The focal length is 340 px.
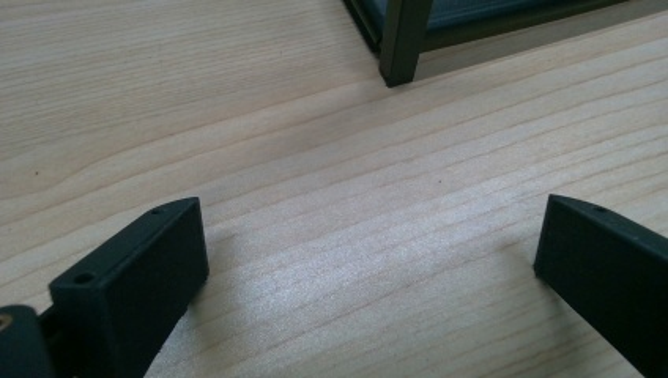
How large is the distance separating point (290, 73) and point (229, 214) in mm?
50

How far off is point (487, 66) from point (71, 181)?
128 millimetres

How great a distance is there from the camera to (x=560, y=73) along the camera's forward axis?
10.9 centimetres

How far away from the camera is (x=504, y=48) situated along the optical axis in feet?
0.37

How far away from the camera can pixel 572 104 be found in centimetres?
10.4

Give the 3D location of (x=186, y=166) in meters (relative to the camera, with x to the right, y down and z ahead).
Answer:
(-0.040, -0.006, 0.093)

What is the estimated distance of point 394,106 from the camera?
0.337 feet

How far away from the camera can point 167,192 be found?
0.09 metres

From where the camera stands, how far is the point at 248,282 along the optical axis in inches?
3.17

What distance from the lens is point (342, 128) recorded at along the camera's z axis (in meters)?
0.10

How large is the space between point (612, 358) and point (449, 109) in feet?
0.24

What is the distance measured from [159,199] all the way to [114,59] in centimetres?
5.6

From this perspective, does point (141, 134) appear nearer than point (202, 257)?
No

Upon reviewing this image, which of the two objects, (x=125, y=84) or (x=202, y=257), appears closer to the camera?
(x=202, y=257)

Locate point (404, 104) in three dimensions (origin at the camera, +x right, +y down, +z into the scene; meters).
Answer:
(0.022, -0.025, 0.103)

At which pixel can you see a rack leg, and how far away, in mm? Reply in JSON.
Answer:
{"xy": [404, 43], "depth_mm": 92}

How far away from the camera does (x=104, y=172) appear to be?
92 mm
